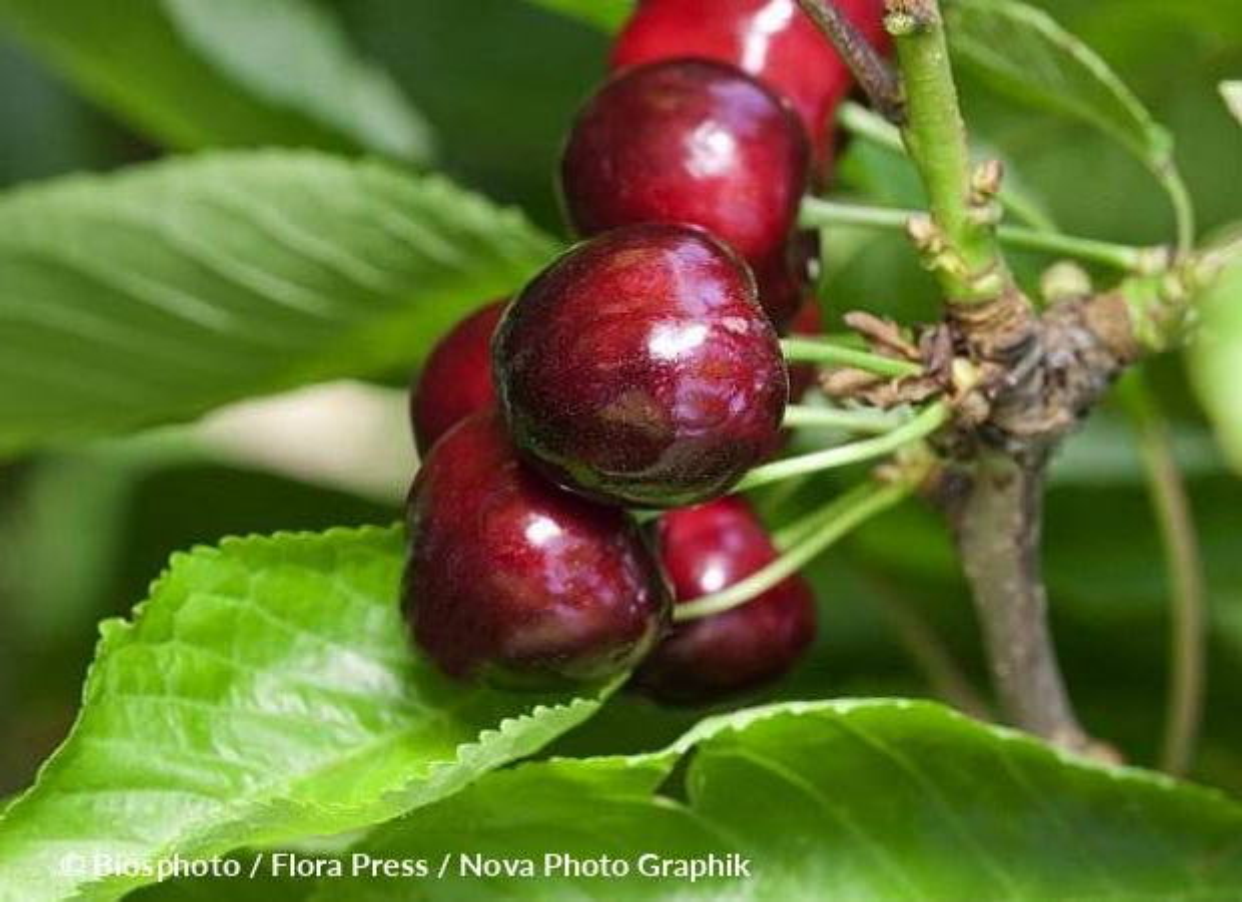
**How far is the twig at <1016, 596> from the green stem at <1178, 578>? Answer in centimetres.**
Approx. 5.6 cm

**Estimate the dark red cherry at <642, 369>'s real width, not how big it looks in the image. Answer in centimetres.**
Approx. 2.2 cm

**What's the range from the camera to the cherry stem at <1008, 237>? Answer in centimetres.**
Approx. 29.4 cm

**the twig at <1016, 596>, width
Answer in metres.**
Approx. 0.006 m

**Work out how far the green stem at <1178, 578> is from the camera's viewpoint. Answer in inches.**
Approx. 13.9 in

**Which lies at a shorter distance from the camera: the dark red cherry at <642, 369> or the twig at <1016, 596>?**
The dark red cherry

